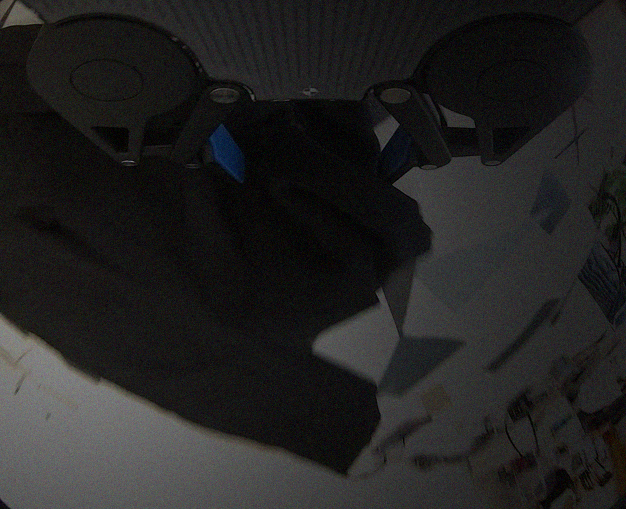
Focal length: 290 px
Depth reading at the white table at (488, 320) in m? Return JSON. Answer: {"answer_m": 0.31}
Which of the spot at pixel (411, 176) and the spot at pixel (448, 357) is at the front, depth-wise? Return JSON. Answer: {"answer": "spot at pixel (411, 176)"}
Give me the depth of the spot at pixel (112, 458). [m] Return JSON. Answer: {"answer_m": 0.30}
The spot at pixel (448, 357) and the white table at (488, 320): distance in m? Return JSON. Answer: {"answer_m": 0.08}
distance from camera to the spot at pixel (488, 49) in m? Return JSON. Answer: {"answer_m": 0.04}
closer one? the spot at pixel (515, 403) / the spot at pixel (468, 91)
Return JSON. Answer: {"answer": "spot at pixel (468, 91)"}
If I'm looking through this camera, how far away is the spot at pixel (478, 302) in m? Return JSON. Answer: {"answer_m": 0.29}
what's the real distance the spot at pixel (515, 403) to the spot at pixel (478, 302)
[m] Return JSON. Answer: {"answer_m": 0.27}
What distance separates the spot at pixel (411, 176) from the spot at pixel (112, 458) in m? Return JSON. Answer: {"answer_m": 0.57}
